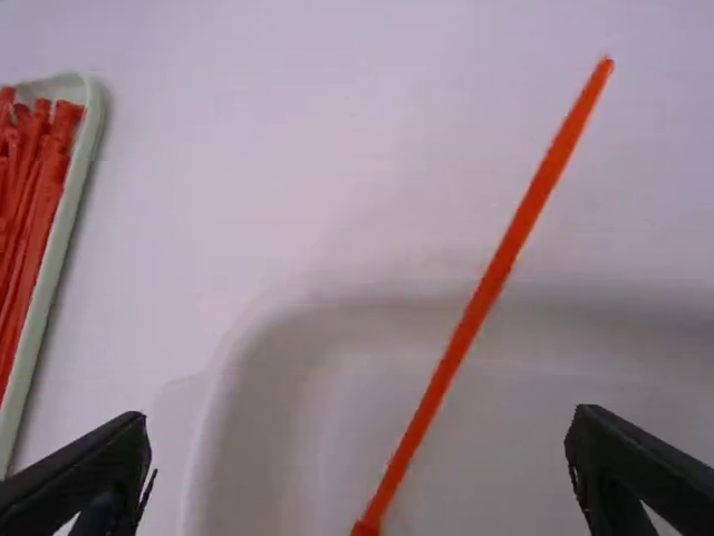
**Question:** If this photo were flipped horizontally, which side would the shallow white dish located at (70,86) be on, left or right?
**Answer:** Right

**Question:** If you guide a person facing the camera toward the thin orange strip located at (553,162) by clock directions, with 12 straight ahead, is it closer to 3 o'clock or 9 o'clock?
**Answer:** 9 o'clock

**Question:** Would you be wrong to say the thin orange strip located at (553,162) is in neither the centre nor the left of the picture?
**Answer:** No

